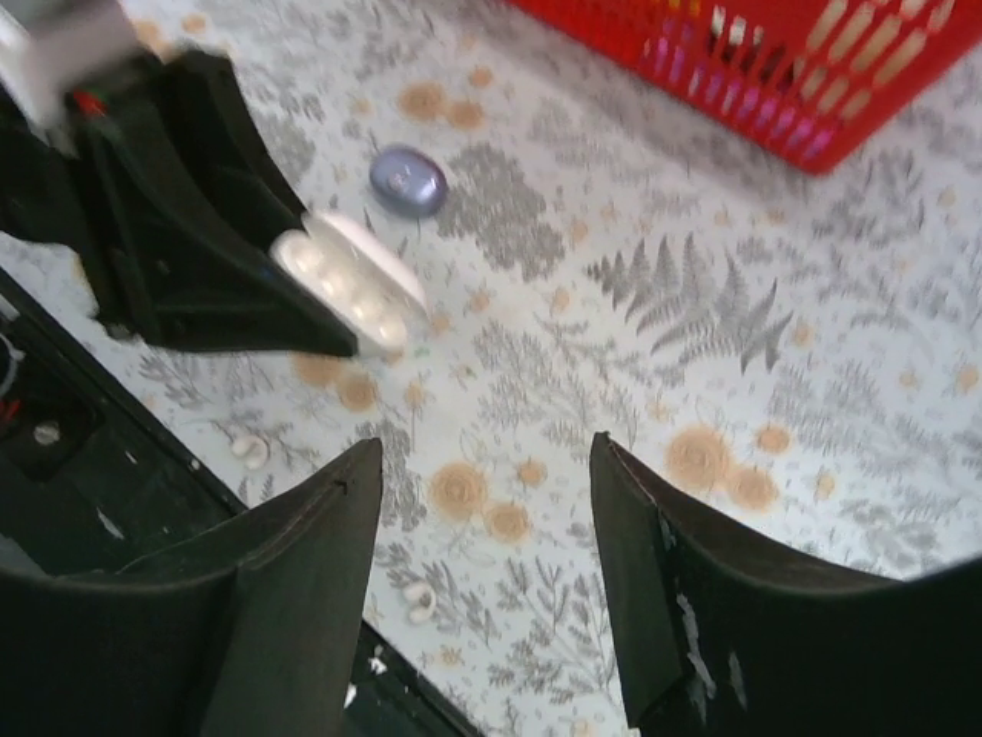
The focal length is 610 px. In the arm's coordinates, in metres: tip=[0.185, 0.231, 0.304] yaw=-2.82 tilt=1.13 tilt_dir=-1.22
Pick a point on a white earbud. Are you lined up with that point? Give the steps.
White earbud: pixel (421, 594)
Going straight down, the gripper lands at: (522, 505)
Offset right in the image ≈ -0.071 m
Offset up in the image ≈ -0.062 m
Image right, in the arm's axes = (cos(yaw), sin(yaw)) = (cos(-2.82), sin(-2.82)) = (-0.949, -0.316)
Image up, in the arm's axes = (-sin(yaw), cos(yaw)) = (0.316, -0.949)
Move = offset right × image right + offset up × image up = -0.071 × (-0.949, -0.316) + (-0.062) × (0.316, -0.949) = (0.048, 0.081) m
Target = tip + move = (0.185, 0.231) + (0.048, 0.081) = (0.233, 0.312) m
Length of the move = √(0.048² + 0.081²) = 0.094 m
Lined up (within 0.02 m)? 0.094 ≥ 0.02, so no
